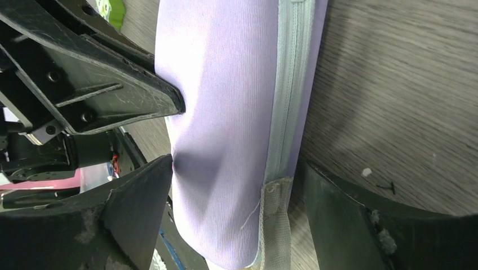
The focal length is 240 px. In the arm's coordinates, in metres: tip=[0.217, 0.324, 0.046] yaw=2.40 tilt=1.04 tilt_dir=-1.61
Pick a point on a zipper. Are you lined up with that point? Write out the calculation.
Zipper: pixel (287, 78)
Going straight down, the gripper lands at: (235, 163)
Error right in the picture ~ 0.040 m
Error up in the picture ~ 0.049 m
Picture right, in the arm's axes = (cos(yaw), sin(yaw)) = (cos(2.40), sin(2.40)) = (-0.737, 0.675)
Picture up, in the arm's axes = (-sin(yaw), cos(yaw)) = (-0.675, -0.737)
Move = error right * picture right + error up * picture up = 0.040 * (-0.737, 0.675) + 0.049 * (-0.675, -0.737) = (-0.063, -0.009) m
New position = tip + move = (0.217, 0.324) + (-0.063, -0.009) = (0.154, 0.315) m
Length of the move = sqrt((-0.063)**2 + (-0.009)**2) = 0.064 m
Lined up (within 0.02 m)? 0.064 >= 0.02, so no
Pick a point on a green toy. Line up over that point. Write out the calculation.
Green toy: pixel (111, 10)
Going straight down, the gripper lands at: (235, 163)
Error right in the picture ~ -0.256 m
Error up in the picture ~ 0.151 m
Picture right, in the arm's axes = (cos(yaw), sin(yaw)) = (cos(2.40), sin(2.40)) = (-0.737, 0.675)
Picture up, in the arm's axes = (-sin(yaw), cos(yaw)) = (-0.675, -0.737)
Move = error right * picture right + error up * picture up = -0.256 * (-0.737, 0.675) + 0.151 * (-0.675, -0.737) = (0.087, -0.284) m
New position = tip + move = (0.217, 0.324) + (0.087, -0.284) = (0.304, 0.040) m
Length of the move = sqrt(0.087**2 + (-0.284)**2) = 0.297 m
Lined up before the move (within 0.02 m)? 0.297 >= 0.02, so no
